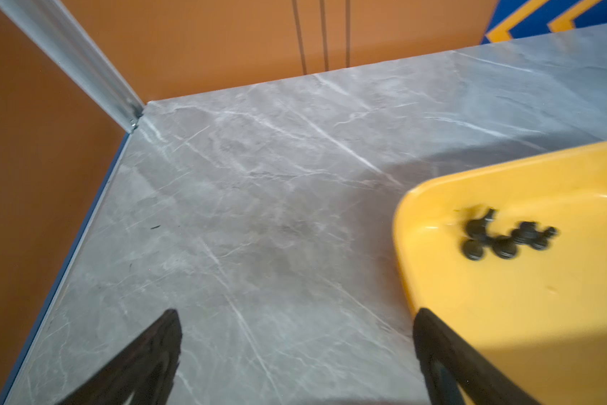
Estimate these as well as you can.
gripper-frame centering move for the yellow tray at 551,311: 7.8 inches to the right and 3.1 inches down
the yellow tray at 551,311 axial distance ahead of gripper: 2.5 inches
